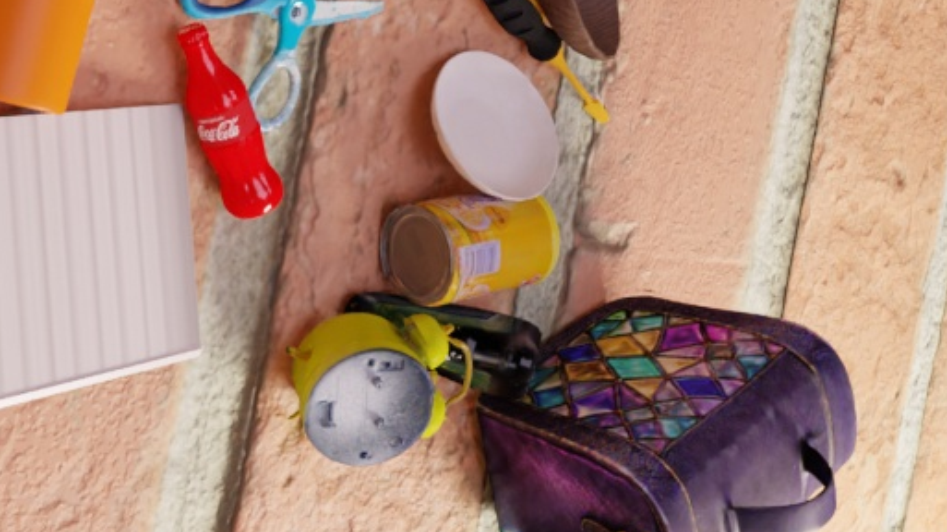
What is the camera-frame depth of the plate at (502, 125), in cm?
110.4
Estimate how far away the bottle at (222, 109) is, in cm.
96.9
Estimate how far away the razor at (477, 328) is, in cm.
109.4
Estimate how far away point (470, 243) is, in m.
1.06
